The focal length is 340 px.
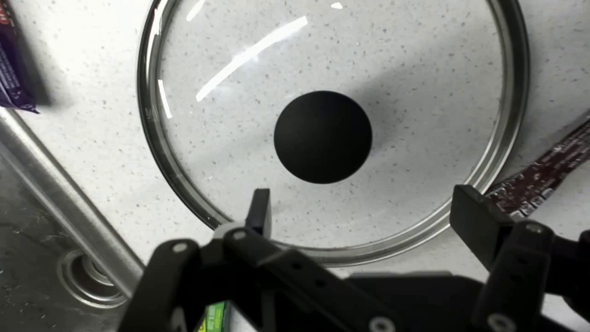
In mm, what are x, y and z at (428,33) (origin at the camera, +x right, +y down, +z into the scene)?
(90, -88, 232)

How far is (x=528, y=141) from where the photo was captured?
0.844ft

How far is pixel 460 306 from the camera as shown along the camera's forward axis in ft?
0.27

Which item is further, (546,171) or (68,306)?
(68,306)

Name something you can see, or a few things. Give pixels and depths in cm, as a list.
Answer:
- knob (322, 136): 19.6 cm

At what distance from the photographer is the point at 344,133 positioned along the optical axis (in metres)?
0.20

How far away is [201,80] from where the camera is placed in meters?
0.26

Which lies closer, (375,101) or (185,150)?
(375,101)

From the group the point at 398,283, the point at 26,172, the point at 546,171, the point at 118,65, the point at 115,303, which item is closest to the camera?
the point at 398,283

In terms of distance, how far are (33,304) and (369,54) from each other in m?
0.66

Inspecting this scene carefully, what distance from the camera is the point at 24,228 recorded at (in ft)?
1.63

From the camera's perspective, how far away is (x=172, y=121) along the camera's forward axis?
271 mm

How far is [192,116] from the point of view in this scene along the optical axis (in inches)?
10.56

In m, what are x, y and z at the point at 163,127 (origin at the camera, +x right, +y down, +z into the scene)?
(-0.110, -0.028, 0.274)

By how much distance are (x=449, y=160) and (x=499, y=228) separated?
0.16 m

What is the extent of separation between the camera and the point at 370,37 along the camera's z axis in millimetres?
235

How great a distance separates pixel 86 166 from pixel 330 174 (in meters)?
0.22

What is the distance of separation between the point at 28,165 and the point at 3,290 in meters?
0.40
